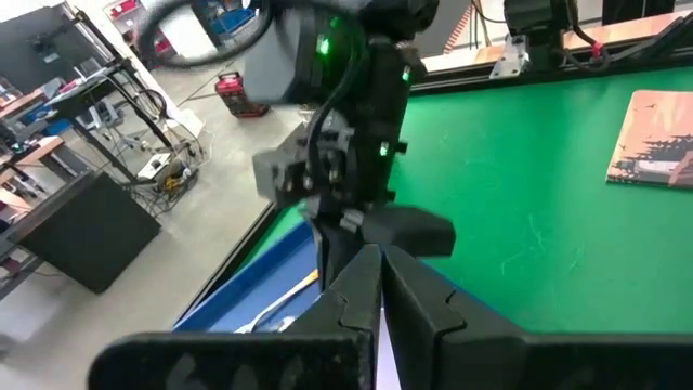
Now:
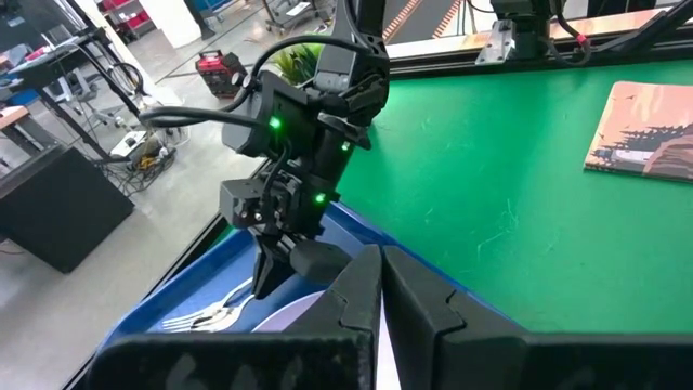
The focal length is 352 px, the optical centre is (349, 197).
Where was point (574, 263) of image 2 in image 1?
[601, 280]
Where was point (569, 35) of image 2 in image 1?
[584, 43]
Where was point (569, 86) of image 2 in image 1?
[588, 96]
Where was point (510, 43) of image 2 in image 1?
[524, 56]
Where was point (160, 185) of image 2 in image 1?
[185, 205]
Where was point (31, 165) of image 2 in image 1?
[67, 190]
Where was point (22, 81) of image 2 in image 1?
[56, 112]
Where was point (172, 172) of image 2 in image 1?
[196, 192]
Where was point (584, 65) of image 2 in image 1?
[604, 72]
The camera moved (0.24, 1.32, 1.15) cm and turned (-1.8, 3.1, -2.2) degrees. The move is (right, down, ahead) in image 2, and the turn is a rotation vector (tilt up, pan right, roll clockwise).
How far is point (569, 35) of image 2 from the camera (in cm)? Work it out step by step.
Same point in image 1: (584, 43)
Lens distortion: small
Without the rotation = (584, 43) rotated by (1.8, -3.1, 2.2) degrees = (566, 44)
Parallax in y = 44 − 35 = 9 px, too small to triangulate
Estimated depth ≈ 59.8 cm
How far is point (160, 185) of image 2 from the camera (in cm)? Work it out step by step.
Same point in image 1: (185, 205)
Lens distortion: small
Without the rotation = (185, 205) rotated by (1.8, -3.1, 2.2) degrees = (161, 187)
Parallax in y = 187 − 185 = 2 px, too small to triangulate
Estimated depth ≈ 289.7 cm
